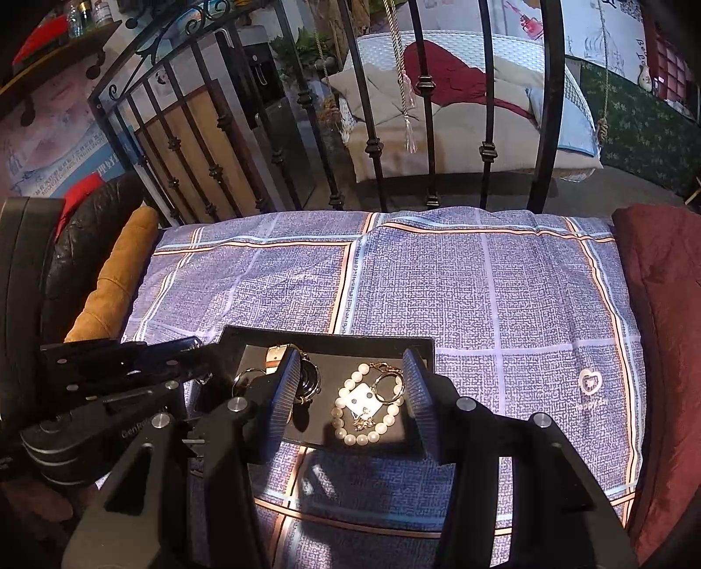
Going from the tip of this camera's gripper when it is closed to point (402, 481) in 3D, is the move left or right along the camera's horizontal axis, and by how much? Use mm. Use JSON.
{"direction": "right", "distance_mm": 41}

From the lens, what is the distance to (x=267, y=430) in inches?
2.87

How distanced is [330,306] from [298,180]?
1.086 metres

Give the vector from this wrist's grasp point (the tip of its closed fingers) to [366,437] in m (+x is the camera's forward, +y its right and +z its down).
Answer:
(0.062, 0.012, 0.089)

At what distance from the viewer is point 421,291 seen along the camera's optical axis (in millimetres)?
275

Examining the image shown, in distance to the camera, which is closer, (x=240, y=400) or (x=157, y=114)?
(x=240, y=400)

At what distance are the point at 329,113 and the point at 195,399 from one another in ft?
3.294

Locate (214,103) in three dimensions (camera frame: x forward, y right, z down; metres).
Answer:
(0.467, -0.314, -0.418)

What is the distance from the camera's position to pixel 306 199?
1.335m

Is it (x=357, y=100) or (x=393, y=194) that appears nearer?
(x=357, y=100)

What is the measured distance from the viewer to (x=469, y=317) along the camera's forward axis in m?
0.246

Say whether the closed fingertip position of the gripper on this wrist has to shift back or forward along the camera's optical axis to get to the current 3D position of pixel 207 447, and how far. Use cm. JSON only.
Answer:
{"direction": "back", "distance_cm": 7.2}

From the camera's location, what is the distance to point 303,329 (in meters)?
0.278

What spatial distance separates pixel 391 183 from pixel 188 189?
2.449 feet

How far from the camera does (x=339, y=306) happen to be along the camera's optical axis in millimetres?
288

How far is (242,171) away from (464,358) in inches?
26.79

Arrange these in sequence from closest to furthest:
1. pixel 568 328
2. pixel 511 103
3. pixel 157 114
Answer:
pixel 568 328, pixel 157 114, pixel 511 103

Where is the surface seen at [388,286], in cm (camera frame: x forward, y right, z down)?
(28.9, 4.2, 0.4)

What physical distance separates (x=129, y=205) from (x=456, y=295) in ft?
2.052

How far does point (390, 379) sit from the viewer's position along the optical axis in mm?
226

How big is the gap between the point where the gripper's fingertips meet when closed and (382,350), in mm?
104

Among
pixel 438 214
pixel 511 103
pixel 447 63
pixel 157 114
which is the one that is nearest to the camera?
pixel 438 214

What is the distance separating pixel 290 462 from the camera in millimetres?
192

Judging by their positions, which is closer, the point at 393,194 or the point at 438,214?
the point at 438,214

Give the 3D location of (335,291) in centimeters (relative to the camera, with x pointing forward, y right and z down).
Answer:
(30.1, -1.5, 1.0)

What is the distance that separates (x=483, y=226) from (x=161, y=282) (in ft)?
1.627

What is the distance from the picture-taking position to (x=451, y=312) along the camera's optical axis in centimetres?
25.3
